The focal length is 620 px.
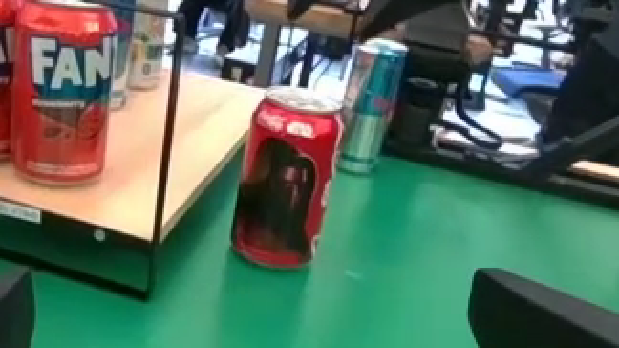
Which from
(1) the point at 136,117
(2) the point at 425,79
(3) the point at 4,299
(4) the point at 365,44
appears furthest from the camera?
(2) the point at 425,79

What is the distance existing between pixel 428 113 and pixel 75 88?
0.491 meters

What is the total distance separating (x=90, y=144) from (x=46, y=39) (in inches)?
3.03

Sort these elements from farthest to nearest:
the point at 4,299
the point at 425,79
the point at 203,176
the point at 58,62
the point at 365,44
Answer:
the point at 425,79 > the point at 365,44 > the point at 203,176 > the point at 58,62 > the point at 4,299

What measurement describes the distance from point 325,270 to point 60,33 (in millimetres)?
265

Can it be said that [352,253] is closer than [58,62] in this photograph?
No

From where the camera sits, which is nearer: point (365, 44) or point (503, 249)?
point (503, 249)

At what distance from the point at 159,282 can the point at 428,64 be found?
0.441 meters

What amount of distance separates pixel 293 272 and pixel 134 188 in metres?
0.137

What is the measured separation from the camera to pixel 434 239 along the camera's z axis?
0.597 metres

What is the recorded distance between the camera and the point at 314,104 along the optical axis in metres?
0.439

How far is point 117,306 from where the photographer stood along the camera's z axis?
381 millimetres

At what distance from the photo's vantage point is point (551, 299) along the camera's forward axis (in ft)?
0.323

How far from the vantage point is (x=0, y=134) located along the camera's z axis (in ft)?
1.320

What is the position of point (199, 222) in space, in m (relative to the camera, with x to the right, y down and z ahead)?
(-0.094, 0.041, 0.516)

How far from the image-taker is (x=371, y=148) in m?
0.714

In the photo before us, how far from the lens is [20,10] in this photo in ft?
1.188

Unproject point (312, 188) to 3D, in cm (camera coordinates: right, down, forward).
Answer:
(0.0, 1.0, 44.8)

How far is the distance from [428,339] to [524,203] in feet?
1.166

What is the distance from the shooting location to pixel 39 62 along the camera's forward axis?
0.361 meters

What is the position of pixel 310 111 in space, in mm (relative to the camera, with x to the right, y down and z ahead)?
(-1, -42, 432)

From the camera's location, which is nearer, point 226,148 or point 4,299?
point 4,299

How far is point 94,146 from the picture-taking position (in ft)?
1.329
